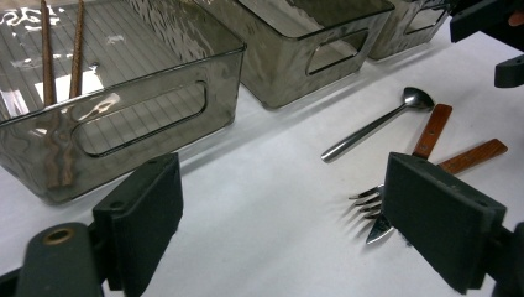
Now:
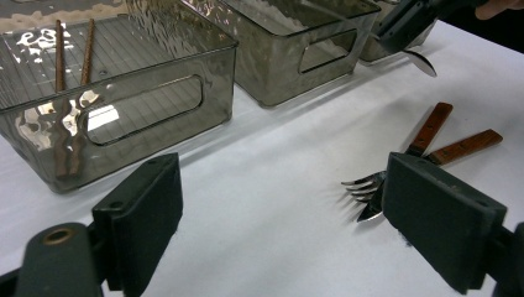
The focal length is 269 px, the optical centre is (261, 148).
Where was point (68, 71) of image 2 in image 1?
[55, 58]
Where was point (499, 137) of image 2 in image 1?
[505, 148]
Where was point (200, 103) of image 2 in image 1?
[203, 108]
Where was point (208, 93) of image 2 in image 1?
[212, 98]
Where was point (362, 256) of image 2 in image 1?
[367, 275]
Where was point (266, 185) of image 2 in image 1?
[270, 196]
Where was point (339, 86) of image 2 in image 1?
[345, 85]
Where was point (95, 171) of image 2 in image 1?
[90, 181]
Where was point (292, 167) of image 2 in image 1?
[297, 177]
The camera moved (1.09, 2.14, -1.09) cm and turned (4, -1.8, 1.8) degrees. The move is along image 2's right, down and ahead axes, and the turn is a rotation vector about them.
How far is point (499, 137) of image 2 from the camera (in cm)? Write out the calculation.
In image 1: (505, 148)
Lens distortion: small
Corrected for the turn = (505, 148) rotated by (-4, 1.8, -1.8) degrees = (521, 159)
Parallax in x = 521 - 499 = 22 px
Pixels from centre = 521 - 261 = 260 px
Depth = (focal length * move right - pixels from centre * move ahead) / parallax = (269 * 1.09 - 260 * (-1.09)) / 22 = (293.21 - (-283.4)) / 22 = 576.61 / 22 = 26.2 cm
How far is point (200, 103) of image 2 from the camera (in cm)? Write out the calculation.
In image 1: (203, 108)
Lens distortion: small
Corrected for the turn = (203, 108) rotated by (-4, 1.8, -1.8) degrees = (211, 129)
Parallax in y = 129 - 103 = 26 px
Pixels from centre = 129 - 148 = -19 px
Depth = (focal length * move down - pixels from centre * move ahead) / parallax = (269 * 2.14 - (-19) * (-1.09)) / 26 = (575.66 - 20.71) / 26 = 554.95 / 26 = 21.3 cm
